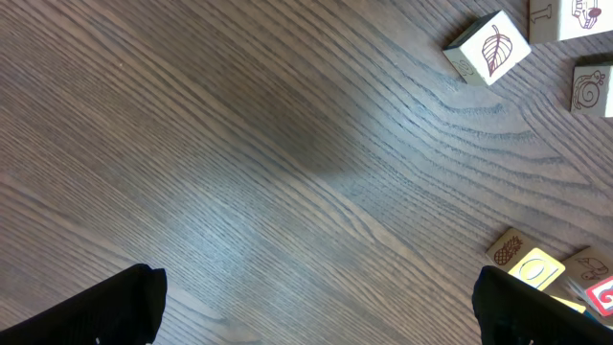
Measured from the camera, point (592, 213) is 23.5 cm away.
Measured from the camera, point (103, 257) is 27.3 cm away.
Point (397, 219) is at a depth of 24.6 cm.
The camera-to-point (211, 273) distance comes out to 27.1 cm.
